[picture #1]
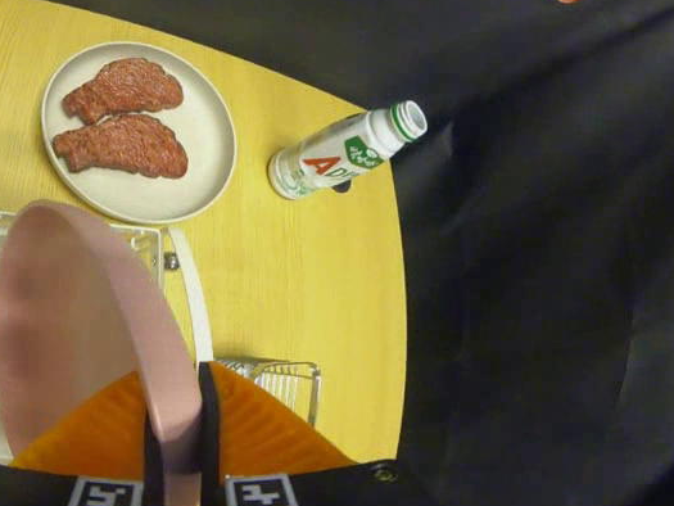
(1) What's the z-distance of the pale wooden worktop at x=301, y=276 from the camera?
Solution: 0.493 meters.
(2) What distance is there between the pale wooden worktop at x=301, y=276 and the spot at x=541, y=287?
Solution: 0.529 meters.
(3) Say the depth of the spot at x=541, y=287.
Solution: 0.760 meters.
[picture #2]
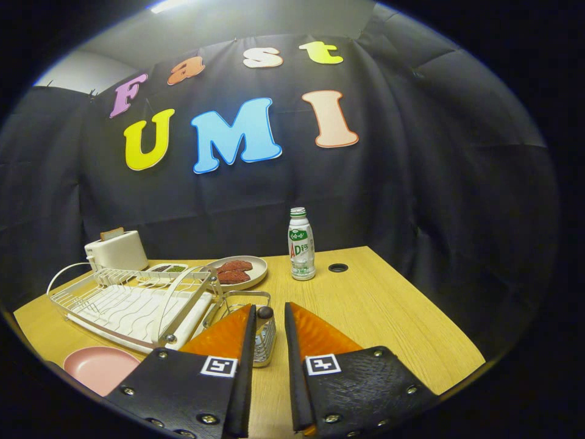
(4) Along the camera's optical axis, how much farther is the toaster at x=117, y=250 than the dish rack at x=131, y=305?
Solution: 0.132 meters.
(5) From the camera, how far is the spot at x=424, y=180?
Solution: 0.597 meters.
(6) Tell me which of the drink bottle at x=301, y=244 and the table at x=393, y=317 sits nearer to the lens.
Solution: The table.
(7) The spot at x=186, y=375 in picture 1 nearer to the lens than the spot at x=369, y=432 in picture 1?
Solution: Yes.
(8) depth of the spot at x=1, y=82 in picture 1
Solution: 0.258 meters.
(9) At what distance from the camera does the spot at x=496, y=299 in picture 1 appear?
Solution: 0.825 meters.
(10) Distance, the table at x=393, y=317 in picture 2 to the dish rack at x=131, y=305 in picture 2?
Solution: 0.560 meters.
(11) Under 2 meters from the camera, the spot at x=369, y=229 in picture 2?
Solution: Yes.
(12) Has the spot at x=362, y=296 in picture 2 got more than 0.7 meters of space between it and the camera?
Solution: No.
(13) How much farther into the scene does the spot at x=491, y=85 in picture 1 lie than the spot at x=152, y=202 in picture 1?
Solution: 0.326 meters.
